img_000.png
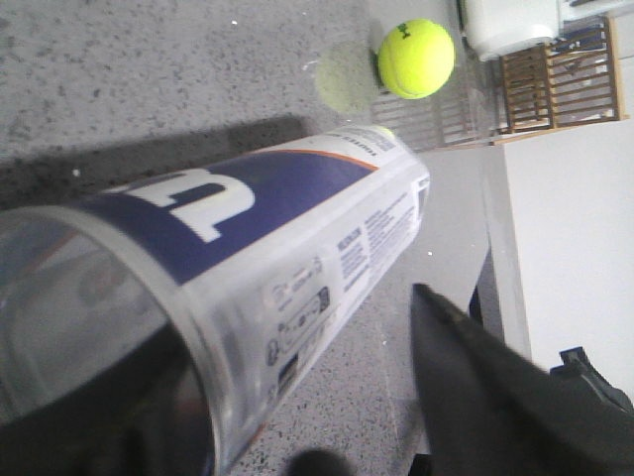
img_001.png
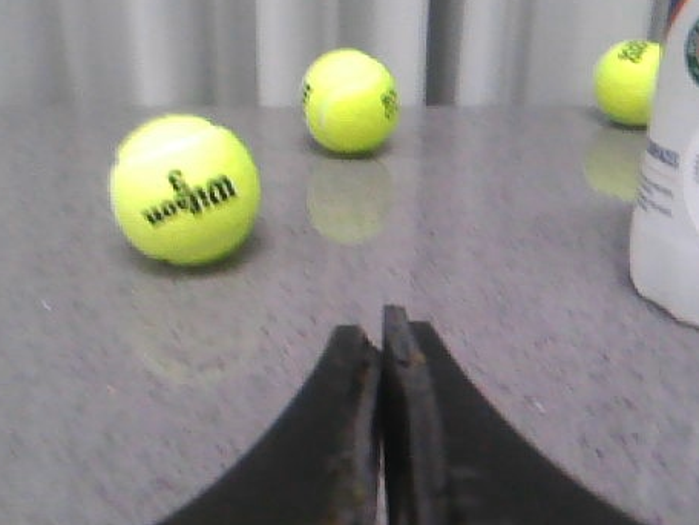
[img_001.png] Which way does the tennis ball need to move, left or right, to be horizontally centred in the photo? right
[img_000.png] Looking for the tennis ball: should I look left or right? right
